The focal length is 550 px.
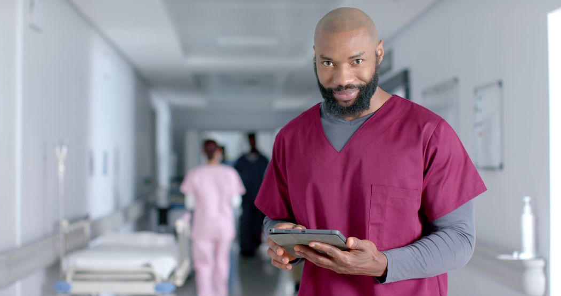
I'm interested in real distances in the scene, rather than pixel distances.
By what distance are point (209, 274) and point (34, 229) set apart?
1750mm

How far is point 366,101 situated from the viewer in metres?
1.33

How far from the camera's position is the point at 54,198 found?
3873mm

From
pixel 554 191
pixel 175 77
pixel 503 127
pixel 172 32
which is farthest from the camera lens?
pixel 175 77

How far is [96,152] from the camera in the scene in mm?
5212

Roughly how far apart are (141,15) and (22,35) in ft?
5.34

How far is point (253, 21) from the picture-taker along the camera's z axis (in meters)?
5.87

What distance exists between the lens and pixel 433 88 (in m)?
4.45

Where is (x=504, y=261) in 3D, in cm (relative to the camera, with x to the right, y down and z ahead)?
(121, 61, 298)

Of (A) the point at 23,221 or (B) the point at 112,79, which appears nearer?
(A) the point at 23,221

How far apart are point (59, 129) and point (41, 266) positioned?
1.07 m

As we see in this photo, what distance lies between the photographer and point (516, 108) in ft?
9.84

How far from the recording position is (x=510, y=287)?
2956mm

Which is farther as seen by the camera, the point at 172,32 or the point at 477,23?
the point at 172,32

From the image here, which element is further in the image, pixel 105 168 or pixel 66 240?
pixel 105 168

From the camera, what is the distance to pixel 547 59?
265cm

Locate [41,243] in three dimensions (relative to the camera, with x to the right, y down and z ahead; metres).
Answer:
(-1.48, 0.59, 3.43)

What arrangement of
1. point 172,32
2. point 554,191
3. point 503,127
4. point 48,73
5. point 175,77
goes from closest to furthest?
point 554,191
point 503,127
point 48,73
point 172,32
point 175,77

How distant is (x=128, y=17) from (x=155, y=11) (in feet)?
1.08

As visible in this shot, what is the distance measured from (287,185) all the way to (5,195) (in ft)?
7.38

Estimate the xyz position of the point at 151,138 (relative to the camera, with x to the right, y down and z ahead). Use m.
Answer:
(-2.14, -0.15, 9.12)

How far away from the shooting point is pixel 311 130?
4.67 feet

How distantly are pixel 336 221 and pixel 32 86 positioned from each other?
2752 mm
